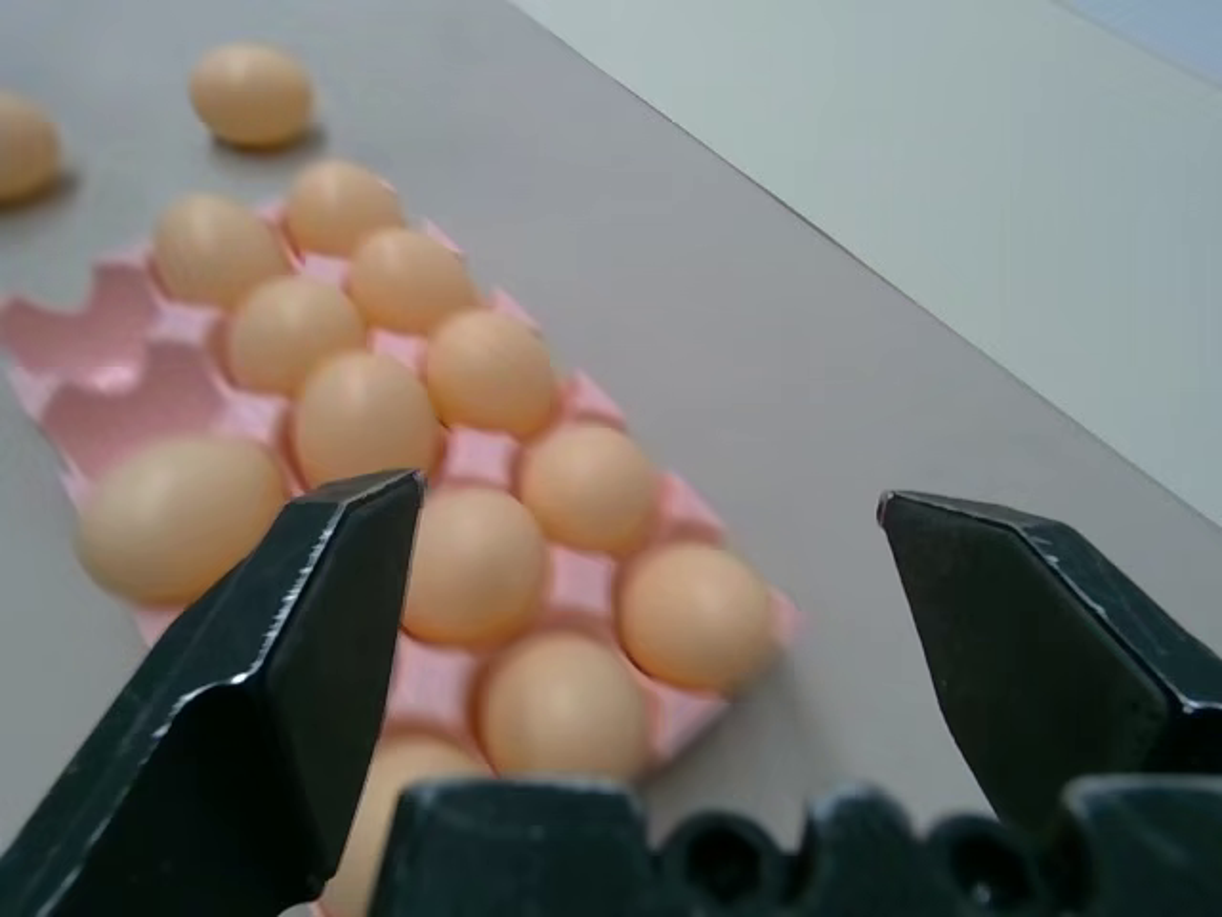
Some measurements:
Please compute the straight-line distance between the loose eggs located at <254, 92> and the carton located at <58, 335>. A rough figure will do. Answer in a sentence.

The loose eggs located at <254, 92> and the carton located at <58, 335> are 14 centimetres apart.

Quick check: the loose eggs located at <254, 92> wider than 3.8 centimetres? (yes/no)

yes

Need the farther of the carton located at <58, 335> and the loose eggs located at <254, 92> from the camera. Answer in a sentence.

Given the carton located at <58, 335> and the loose eggs located at <254, 92>, the farther one from the lens is the loose eggs.

